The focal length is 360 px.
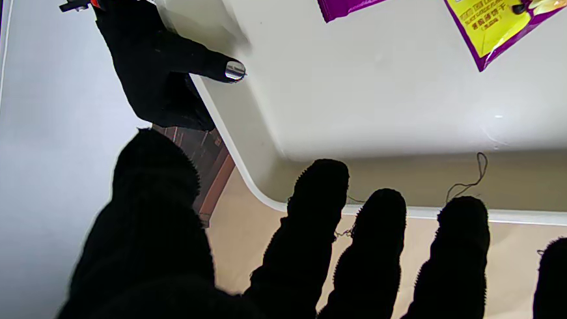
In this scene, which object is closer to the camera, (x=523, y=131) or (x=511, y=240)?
(x=523, y=131)

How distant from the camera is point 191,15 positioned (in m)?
0.280

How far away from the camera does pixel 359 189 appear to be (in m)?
0.313

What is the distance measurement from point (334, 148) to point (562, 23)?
0.190 meters

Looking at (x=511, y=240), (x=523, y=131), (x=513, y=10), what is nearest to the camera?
(x=513, y=10)

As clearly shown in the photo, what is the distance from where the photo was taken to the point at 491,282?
68.4 cm

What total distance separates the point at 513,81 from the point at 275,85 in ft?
0.605

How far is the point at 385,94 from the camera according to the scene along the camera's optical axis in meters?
0.286

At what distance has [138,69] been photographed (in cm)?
28.2

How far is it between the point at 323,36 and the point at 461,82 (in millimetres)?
109

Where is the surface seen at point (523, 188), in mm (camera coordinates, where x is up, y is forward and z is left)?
(-20, 239, -168)

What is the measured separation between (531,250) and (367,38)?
60.2 cm

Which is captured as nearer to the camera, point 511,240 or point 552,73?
point 552,73

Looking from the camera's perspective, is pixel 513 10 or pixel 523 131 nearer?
pixel 513 10

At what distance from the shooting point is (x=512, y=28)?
0.587ft

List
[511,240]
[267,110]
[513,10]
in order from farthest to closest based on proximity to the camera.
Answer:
[511,240]
[267,110]
[513,10]

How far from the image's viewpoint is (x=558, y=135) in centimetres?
23.8

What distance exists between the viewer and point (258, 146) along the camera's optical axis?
1.146 ft

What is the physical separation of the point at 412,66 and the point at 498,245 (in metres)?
0.583

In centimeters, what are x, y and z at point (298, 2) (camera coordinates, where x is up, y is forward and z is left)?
(11.8, 27.1, -1.2)

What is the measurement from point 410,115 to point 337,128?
0.215 feet

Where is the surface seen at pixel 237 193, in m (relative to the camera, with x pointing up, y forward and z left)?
(-0.118, 1.230, 0.154)

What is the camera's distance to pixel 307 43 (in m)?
0.285
